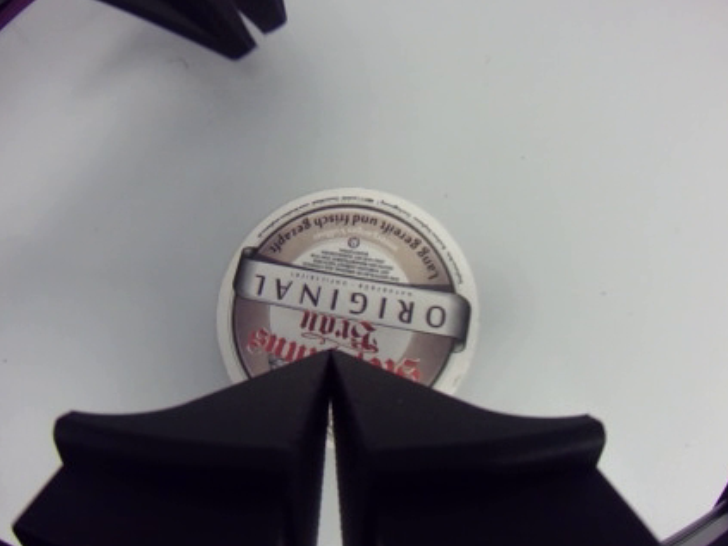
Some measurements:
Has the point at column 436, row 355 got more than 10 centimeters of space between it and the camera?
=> Yes
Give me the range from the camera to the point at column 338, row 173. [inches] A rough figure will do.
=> The camera is 6 inches from the point at column 338, row 173.
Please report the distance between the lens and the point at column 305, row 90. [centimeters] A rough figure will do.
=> Close to 17 centimeters.
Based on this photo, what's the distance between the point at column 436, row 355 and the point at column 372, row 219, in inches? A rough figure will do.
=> Approximately 2 inches.
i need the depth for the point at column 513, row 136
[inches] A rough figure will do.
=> Roughly 6 inches.
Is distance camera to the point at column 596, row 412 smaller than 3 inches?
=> No
